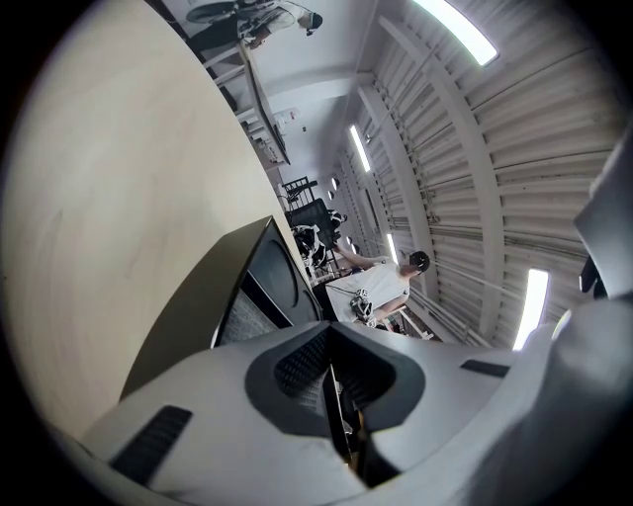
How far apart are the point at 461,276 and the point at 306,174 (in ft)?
16.601

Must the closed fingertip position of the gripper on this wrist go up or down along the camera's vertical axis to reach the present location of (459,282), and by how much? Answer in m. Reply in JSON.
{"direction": "down", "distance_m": 0.612}

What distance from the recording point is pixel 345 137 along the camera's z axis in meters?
4.214

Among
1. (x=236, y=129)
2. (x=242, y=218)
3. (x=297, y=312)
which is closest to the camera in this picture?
(x=297, y=312)

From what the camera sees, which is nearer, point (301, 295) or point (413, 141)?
point (301, 295)

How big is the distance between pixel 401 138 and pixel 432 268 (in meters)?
2.811

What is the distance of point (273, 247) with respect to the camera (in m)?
0.150

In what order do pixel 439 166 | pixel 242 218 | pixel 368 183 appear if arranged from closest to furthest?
1. pixel 242 218
2. pixel 439 166
3. pixel 368 183

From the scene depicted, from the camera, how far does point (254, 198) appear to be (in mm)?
341

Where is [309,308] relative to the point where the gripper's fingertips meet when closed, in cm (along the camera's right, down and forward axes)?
(-3.5, 3.5, 9.4)

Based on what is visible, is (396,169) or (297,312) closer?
(297,312)

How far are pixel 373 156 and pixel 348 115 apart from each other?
54.07 inches

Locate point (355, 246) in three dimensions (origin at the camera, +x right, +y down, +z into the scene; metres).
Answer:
(0.929, -0.033, 4.910)

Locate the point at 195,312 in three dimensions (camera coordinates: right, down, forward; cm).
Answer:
(-7.8, 3.8, 6.6)

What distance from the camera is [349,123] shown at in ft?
11.818

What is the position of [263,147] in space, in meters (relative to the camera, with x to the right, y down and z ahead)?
(-1.838, -2.863, 3.587)

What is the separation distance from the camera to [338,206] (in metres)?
4.855

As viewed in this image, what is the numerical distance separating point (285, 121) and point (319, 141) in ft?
5.563

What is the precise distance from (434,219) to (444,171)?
38.13 inches

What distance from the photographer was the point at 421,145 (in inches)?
79.16

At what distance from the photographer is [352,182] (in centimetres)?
464.8

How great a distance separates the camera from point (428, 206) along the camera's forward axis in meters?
2.521

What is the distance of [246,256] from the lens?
9.8 centimetres

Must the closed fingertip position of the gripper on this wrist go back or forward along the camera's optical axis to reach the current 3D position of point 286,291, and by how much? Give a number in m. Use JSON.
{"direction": "forward", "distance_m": 0.038}

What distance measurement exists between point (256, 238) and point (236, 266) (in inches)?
1.43

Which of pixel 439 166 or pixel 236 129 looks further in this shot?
pixel 439 166

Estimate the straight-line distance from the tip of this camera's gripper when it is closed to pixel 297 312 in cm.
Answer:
6.4
